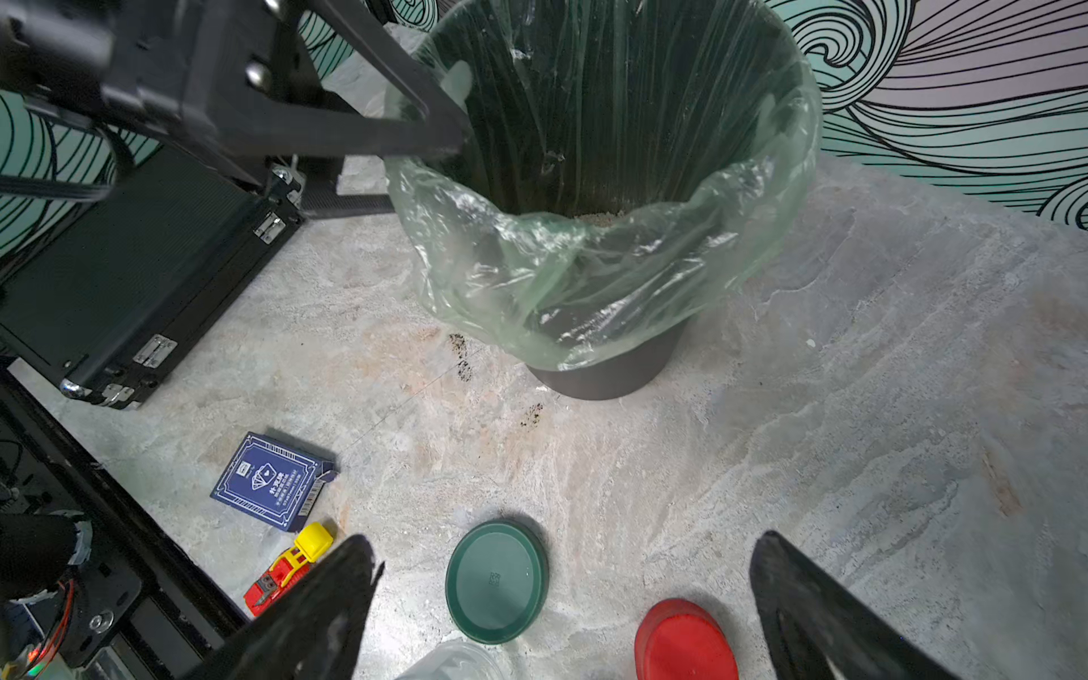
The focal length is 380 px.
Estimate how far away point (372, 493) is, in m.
0.358
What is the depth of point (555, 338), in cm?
19.3
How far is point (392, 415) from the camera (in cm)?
38.7
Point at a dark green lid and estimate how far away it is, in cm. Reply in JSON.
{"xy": [496, 574], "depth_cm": 31.0}
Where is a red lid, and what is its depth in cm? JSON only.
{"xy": [681, 647], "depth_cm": 27.4}
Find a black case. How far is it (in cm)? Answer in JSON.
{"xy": [115, 301], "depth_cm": 40.6}
